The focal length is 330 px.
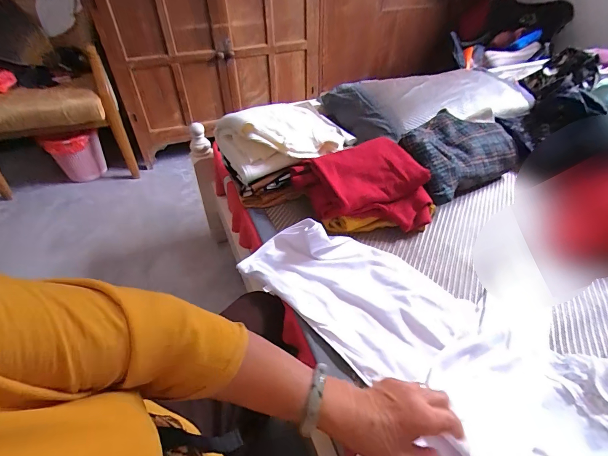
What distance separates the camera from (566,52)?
97.9 cm

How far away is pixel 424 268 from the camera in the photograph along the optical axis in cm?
64.4

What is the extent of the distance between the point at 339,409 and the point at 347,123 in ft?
2.941

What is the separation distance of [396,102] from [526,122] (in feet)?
1.137

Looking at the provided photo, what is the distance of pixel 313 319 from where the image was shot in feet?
1.780

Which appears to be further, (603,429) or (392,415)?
(603,429)

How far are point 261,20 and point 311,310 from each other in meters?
1.220

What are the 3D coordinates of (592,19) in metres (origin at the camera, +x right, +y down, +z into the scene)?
(1.204, -0.872, 1.398)

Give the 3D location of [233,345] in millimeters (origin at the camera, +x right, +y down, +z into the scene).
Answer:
(-68, 113, 320)

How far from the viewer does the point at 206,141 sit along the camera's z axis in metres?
1.008

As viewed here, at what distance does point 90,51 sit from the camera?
1149 mm

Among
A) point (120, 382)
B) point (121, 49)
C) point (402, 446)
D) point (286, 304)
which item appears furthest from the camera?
point (121, 49)

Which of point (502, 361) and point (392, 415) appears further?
point (502, 361)

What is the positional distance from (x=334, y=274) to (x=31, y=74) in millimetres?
1363

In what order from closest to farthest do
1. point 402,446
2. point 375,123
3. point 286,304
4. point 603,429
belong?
1. point 402,446
2. point 603,429
3. point 286,304
4. point 375,123

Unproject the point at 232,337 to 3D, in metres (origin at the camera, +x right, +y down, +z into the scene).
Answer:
(-0.070, 0.106, 0.324)

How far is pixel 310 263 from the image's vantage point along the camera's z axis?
2.066 ft

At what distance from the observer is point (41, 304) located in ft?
0.753

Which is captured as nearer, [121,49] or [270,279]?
[270,279]

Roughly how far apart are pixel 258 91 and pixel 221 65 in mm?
541

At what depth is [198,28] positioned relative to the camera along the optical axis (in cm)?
121.0

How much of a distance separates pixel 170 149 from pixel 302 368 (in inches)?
58.82

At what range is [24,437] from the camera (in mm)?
185
